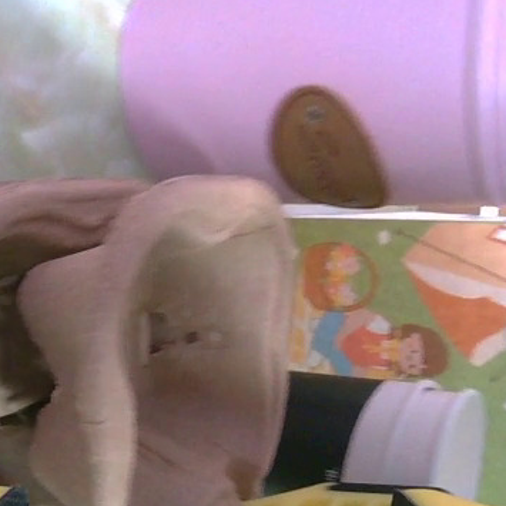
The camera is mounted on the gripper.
Prompt: To centre the pink cup by trimming the frame, which side should I trim, right or left?
(1) right
(2) left
Response: 2

Prompt: On a centred gripper, which side is a bumper pad against the pink cup least needed, left or right?
(1) right
(2) left
Response: 2

